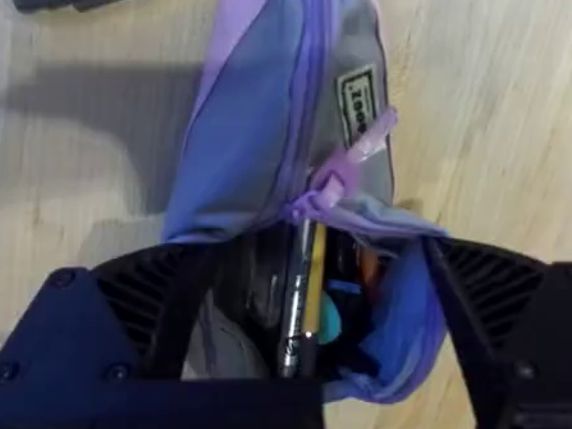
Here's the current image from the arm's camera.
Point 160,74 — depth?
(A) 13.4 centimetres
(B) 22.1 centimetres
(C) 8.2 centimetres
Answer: (B)
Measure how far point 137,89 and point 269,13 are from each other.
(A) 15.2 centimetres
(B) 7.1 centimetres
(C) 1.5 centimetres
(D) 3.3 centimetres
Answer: (B)
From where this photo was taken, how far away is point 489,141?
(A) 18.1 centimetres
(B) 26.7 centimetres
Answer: (B)
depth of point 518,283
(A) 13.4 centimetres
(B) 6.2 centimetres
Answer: (A)
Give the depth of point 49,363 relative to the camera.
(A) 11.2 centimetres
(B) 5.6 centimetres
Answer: (A)
